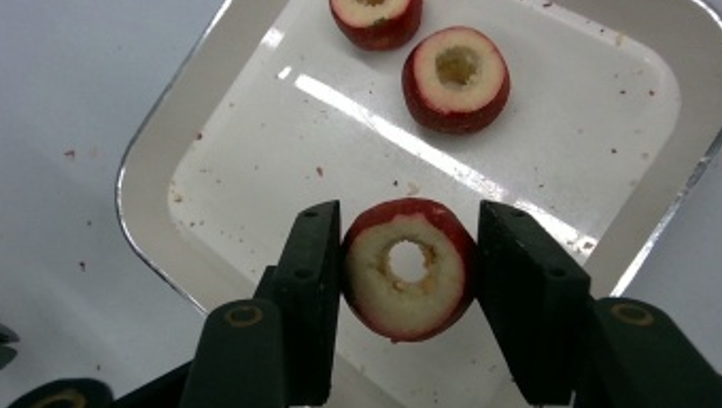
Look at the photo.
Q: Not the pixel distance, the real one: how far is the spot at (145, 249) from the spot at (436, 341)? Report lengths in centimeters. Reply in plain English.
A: Just about 9.8 centimeters.
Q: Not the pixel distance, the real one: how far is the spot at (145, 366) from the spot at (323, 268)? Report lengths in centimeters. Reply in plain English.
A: Just about 12.5 centimeters.
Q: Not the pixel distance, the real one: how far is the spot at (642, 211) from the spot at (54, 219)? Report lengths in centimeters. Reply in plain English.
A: Just about 21.0 centimeters.
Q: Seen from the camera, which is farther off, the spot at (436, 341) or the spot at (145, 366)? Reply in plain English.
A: My answer is the spot at (145, 366).
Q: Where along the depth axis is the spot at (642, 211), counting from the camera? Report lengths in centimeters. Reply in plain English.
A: Estimated at 12.0 centimeters.
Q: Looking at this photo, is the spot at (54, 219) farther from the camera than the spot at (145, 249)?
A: yes
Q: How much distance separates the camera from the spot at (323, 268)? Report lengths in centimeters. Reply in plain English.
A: Approximately 7.4 centimeters.
